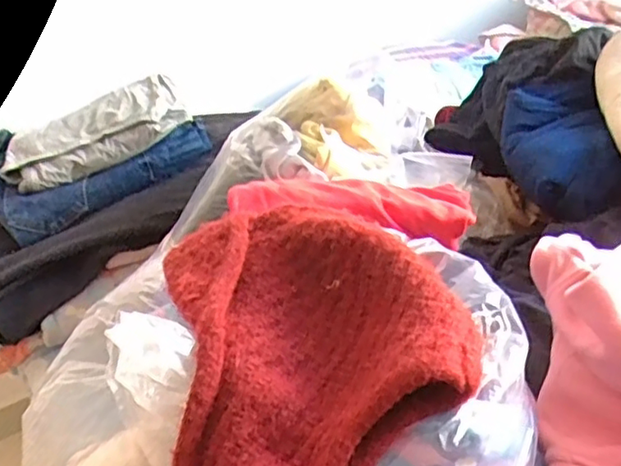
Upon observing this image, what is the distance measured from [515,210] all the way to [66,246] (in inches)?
25.05

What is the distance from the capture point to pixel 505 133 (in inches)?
30.41

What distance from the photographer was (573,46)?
2.550ft

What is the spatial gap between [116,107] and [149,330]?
25.03 inches

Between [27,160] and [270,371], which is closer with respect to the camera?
[270,371]

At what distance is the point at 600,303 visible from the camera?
0.45m

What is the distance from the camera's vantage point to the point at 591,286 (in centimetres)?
45.5

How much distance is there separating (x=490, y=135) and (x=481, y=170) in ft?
0.20

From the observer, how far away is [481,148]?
87.5 cm

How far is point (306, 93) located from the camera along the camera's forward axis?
754 mm

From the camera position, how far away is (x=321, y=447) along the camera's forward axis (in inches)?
15.10

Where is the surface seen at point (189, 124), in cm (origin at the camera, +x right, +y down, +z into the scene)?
(-19.2, -17.4, 98.0)

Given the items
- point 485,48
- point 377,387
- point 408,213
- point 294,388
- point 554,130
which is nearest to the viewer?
point 377,387

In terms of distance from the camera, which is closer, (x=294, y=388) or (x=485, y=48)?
(x=294, y=388)

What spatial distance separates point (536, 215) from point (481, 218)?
0.07m

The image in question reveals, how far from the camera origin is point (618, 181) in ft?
2.16

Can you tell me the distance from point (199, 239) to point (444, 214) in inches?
9.46

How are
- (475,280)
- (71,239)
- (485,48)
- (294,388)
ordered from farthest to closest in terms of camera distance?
(485,48)
(71,239)
(475,280)
(294,388)

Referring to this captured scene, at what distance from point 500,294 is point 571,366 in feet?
0.42

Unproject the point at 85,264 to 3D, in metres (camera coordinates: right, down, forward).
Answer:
(-0.328, 0.046, 0.900)

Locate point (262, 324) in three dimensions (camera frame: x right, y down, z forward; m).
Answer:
(-0.036, 0.068, 0.454)

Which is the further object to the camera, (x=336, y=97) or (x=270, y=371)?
(x=336, y=97)

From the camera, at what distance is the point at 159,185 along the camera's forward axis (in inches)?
37.72
